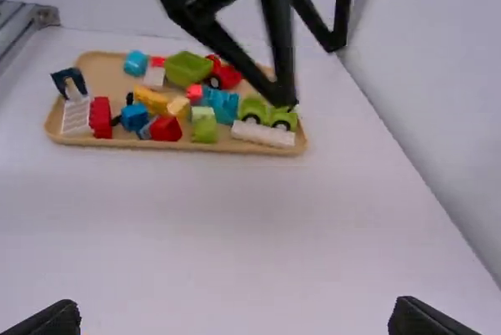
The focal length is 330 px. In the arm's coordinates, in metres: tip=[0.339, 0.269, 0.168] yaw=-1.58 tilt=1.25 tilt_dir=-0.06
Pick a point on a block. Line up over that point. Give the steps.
Block: pixel (257, 134)
Spot straight below the gripper: below the picture
Offset right in the picture ≈ 0.059 m
Offset up in the picture ≈ 0.371 m
Picture right, in the arm's axes = (cos(yaw), sin(yaw)) = (cos(-1.58), sin(-1.58)) = (-0.009, -1.000)
Picture up, in the arm's axes = (-sin(yaw), cos(yaw)) = (1.000, -0.009)
Move = offset right × picture right + offset up × picture up = 0.059 × (-0.009, -1.000) + 0.371 × (1.000, -0.009) = (0.370, -0.062) m
Goal = tip + move = (0.339, 0.269) + (0.370, -0.062) = (0.709, 0.207) m
Length of the move = √(0.370² + (-0.062)²) = 0.375 m
Lined up to begin with (within 0.02 m)? 0.375 ≥ 0.02, so no
